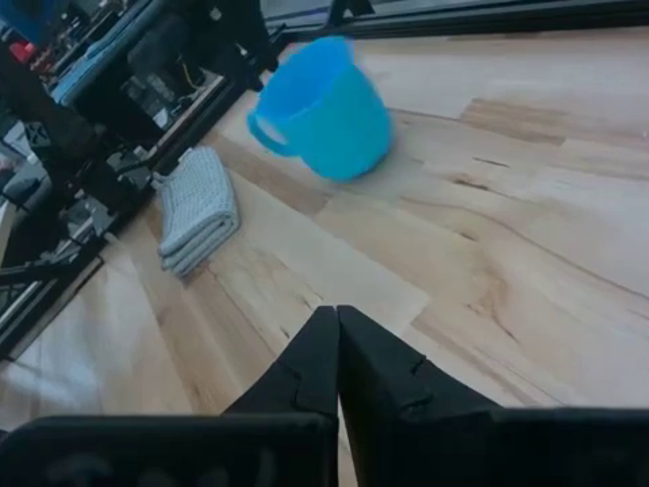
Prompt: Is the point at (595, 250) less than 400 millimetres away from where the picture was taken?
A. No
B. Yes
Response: B. Yes

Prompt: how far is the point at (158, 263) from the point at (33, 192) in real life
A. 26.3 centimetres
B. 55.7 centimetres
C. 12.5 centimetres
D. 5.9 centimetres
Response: B. 55.7 centimetres

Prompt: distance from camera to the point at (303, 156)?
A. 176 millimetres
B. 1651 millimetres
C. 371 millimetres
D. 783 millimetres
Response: C. 371 millimetres

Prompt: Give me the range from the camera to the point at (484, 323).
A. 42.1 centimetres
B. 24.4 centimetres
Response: B. 24.4 centimetres

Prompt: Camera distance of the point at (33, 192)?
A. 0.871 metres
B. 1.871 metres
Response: A. 0.871 metres

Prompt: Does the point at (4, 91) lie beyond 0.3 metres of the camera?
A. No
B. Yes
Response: B. Yes

